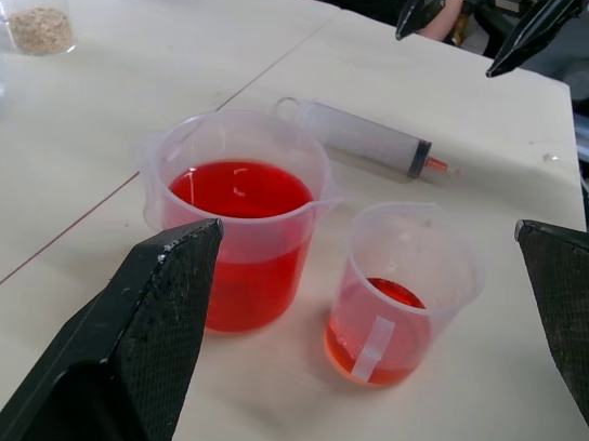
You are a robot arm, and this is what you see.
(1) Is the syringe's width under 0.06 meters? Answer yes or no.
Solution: yes
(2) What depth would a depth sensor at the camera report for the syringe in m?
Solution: approx. 0.405 meters
